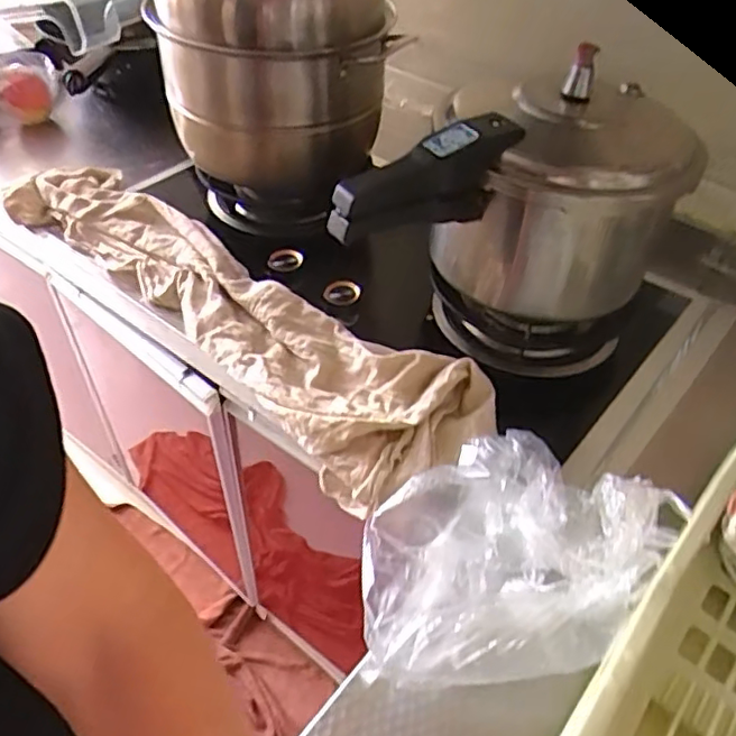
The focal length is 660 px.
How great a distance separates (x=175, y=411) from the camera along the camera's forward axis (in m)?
1.632

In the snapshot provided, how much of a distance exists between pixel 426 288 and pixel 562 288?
6.01 inches

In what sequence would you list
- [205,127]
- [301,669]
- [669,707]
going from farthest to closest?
[301,669]
[205,127]
[669,707]

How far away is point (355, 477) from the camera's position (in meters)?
0.628

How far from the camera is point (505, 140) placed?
58.8 centimetres

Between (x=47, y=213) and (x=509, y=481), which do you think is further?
(x=47, y=213)

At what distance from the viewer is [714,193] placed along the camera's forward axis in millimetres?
830

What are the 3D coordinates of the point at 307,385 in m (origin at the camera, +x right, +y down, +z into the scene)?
(-0.065, 0.019, 0.709)

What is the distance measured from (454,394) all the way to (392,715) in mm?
312

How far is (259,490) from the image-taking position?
1.506m

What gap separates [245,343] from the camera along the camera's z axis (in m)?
0.727

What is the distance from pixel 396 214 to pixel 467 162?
85mm

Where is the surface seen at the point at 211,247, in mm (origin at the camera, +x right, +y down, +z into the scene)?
(-199, -153, 840)

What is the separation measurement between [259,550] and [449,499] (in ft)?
3.236

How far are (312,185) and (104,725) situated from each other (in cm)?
68.5

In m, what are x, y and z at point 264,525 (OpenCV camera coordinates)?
(-0.231, 0.351, 1.463)

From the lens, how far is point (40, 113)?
3.565 ft

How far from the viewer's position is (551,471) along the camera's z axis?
0.588m

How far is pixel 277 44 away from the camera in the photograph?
71.1cm

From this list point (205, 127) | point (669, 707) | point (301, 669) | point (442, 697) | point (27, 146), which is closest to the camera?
point (669, 707)

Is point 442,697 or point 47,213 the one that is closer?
point 442,697

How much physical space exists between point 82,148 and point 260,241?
471 millimetres
